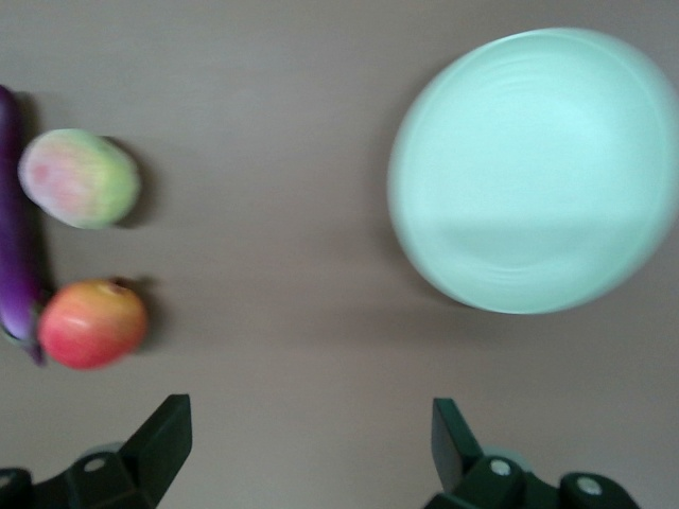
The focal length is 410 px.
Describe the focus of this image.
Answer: Soft and slightly blurry.
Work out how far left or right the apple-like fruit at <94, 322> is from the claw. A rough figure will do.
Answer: My estimate is 18 cm to the left.
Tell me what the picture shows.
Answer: A dark two-fingered gripper is above a grey surface that holds a mint-green plate on the right and some produce on the left.
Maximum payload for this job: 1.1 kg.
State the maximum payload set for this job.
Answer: The maximum payload is 1.1 kg.
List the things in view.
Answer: A purple eggplant, a pale green and pink fruit, a round red fruit, a mint-green plate and two black gripper fingers.
